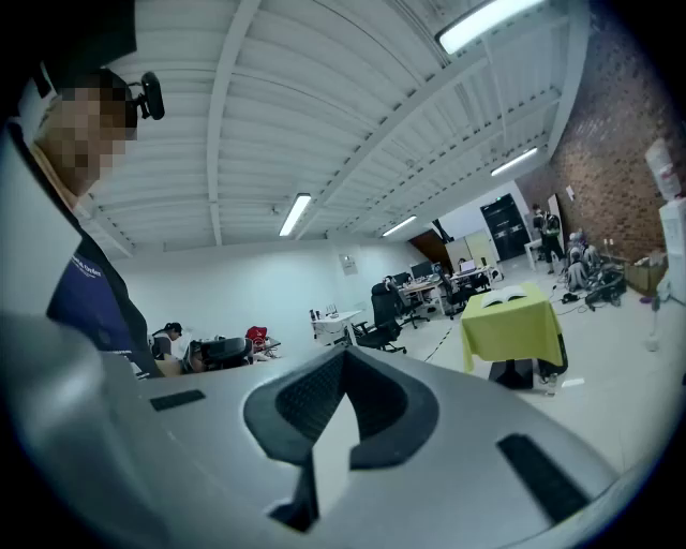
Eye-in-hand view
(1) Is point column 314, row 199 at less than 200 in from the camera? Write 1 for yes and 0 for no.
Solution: 1
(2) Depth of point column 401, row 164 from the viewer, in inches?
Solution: 98.5 in.
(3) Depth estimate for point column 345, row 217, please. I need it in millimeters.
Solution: Somewhere near 4051 mm.
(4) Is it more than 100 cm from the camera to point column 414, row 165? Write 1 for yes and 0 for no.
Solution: 1
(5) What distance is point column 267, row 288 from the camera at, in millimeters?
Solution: Roughly 3296 mm from the viewpoint.
